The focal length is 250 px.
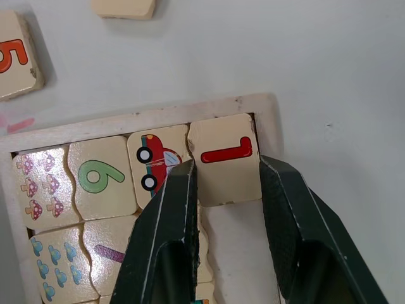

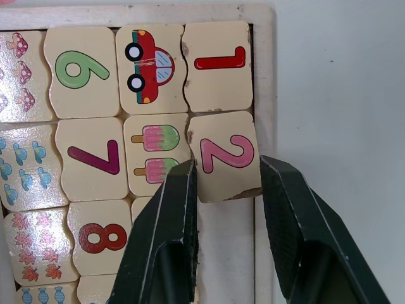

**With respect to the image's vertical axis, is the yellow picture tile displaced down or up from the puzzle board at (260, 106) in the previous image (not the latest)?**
down

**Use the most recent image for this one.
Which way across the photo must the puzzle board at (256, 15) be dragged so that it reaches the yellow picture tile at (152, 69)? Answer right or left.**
left

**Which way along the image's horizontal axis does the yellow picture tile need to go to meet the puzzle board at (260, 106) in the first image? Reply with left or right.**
right

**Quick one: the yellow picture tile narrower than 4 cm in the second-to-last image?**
yes

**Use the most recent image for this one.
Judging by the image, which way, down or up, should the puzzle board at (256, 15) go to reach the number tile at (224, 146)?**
down

